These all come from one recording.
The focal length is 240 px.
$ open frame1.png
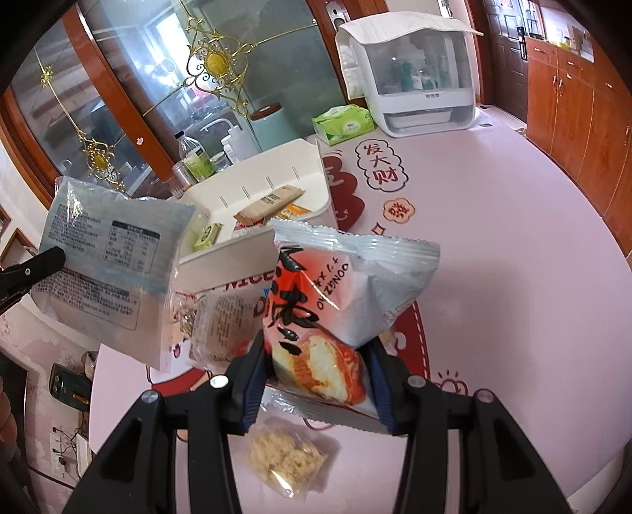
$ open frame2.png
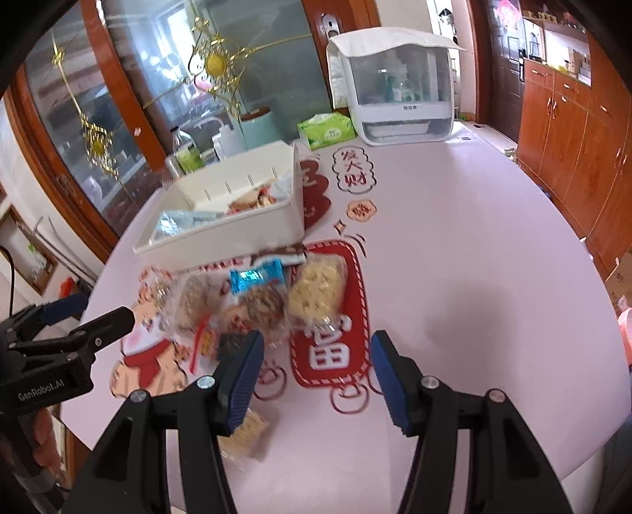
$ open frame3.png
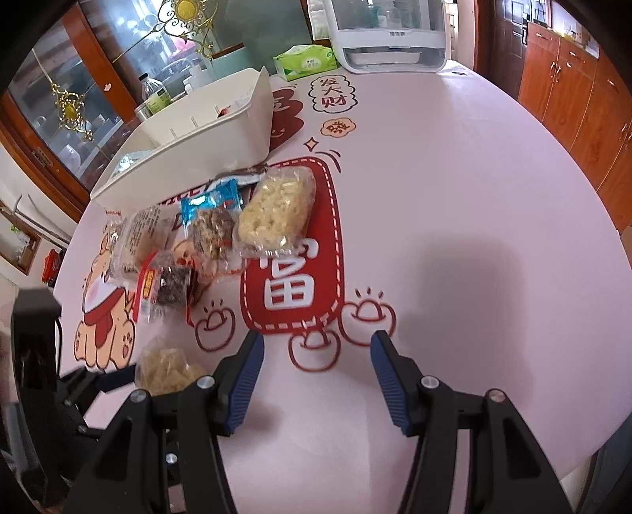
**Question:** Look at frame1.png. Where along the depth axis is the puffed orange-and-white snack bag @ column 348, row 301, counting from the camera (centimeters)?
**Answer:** Around 9 cm

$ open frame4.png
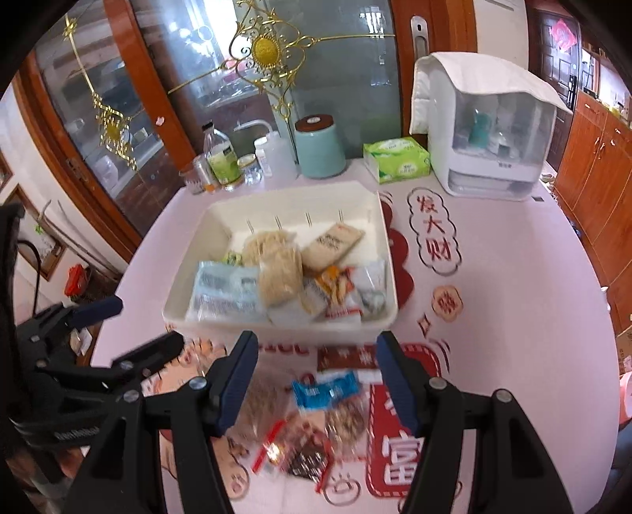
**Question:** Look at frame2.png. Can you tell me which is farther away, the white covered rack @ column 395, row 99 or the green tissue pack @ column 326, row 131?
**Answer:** The green tissue pack

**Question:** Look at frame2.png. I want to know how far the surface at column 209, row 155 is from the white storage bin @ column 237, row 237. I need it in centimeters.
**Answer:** Around 48 cm

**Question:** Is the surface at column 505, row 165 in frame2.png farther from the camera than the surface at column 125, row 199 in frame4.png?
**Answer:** No

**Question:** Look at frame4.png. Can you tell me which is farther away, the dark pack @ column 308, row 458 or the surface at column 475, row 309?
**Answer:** The surface at column 475, row 309

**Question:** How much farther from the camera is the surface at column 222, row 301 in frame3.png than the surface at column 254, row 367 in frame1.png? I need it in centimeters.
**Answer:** 12 cm

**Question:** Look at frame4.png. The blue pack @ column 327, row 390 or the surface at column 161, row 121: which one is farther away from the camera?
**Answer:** The surface at column 161, row 121

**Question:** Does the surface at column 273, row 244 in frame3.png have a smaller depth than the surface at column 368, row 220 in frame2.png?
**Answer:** Yes

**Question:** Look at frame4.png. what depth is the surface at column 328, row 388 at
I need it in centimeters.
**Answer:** Around 26 cm

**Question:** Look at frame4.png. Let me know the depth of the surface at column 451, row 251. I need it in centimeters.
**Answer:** Around 36 cm

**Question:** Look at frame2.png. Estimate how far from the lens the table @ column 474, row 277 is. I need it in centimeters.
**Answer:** Around 27 cm

